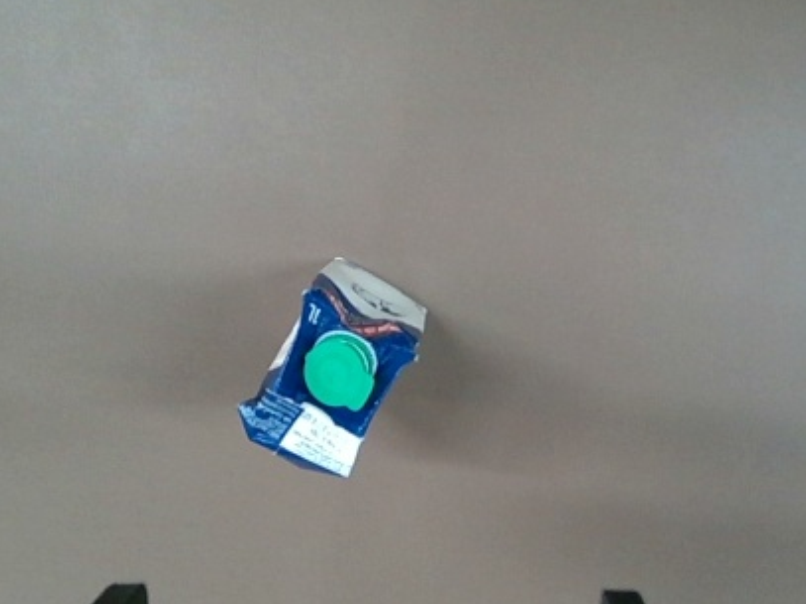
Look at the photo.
How far should the jaws open to grab the green cap? Tell me briefly.
=> Close to 3.1 cm.
